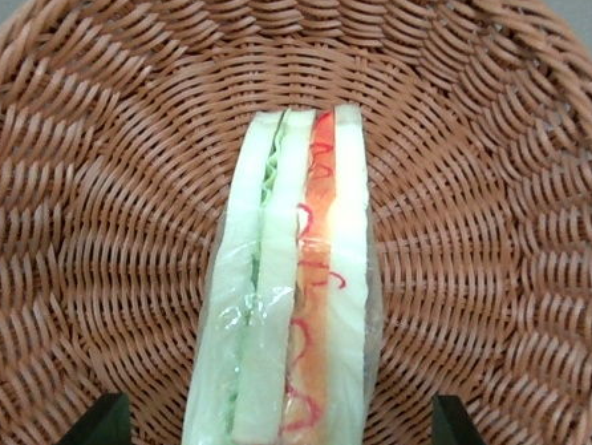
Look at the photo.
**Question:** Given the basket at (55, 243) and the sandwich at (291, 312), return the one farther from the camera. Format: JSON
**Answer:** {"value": "basket"}

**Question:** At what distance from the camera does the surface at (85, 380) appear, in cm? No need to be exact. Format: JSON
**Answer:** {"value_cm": 25}

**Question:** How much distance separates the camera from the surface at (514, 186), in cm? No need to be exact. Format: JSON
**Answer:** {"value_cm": 23}

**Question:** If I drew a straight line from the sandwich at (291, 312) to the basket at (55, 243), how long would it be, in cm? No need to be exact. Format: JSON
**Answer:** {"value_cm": 15}

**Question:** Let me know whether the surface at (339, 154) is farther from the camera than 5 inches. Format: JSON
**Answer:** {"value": true}

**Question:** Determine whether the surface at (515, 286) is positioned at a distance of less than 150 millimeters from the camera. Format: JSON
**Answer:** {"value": false}

